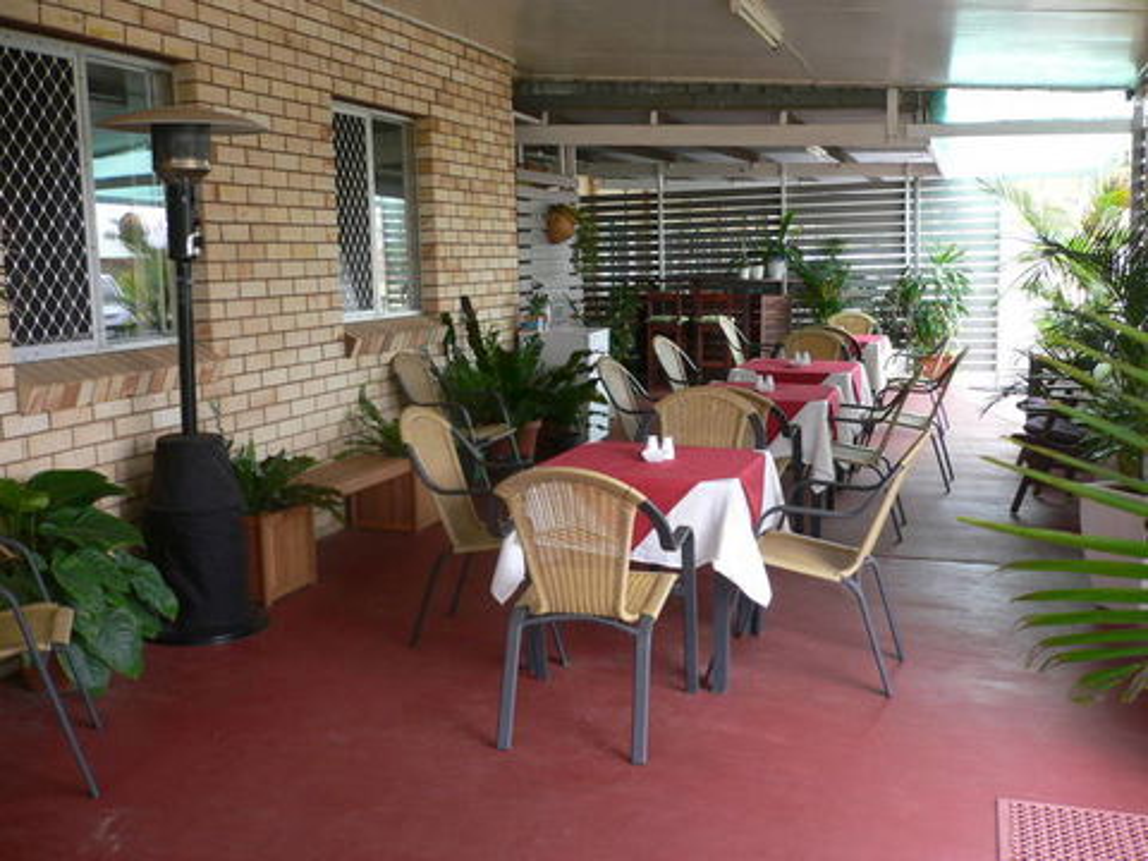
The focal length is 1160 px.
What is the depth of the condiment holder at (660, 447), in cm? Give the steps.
Edges: (640, 451), (675, 451)
Real size: about 12.9 cm
Apparent size = 675 - 640 = 35 px
Distance from the camera = focal length * real size / apparent size = 1160 * 12.9 / 35 = 427.5 cm
